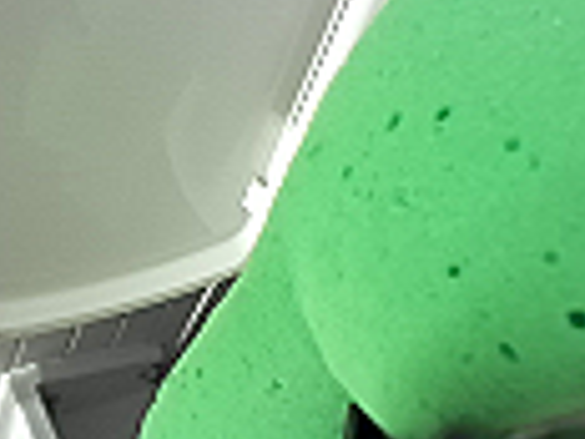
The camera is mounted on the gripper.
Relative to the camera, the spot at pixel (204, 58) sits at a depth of 22 centimeters.
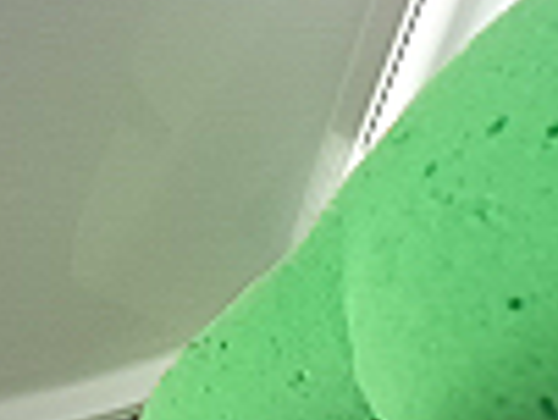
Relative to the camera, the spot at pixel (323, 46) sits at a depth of 19 centimeters.
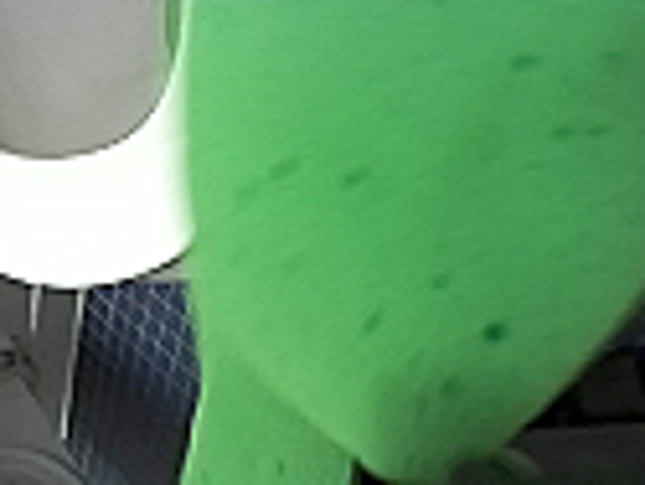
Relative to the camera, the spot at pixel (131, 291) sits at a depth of 97 centimeters.
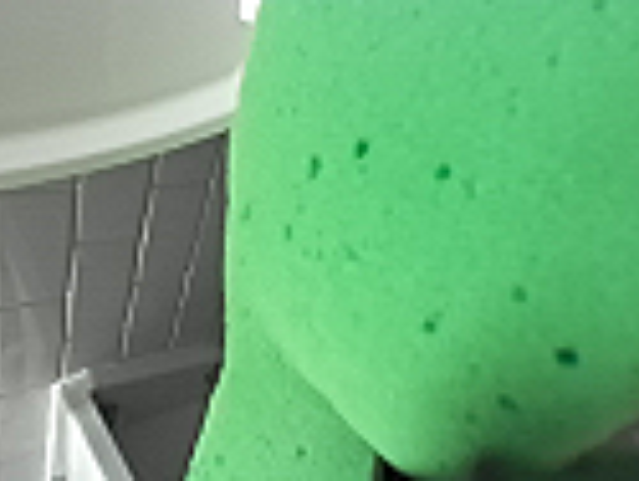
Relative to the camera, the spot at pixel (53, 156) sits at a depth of 17 centimeters.
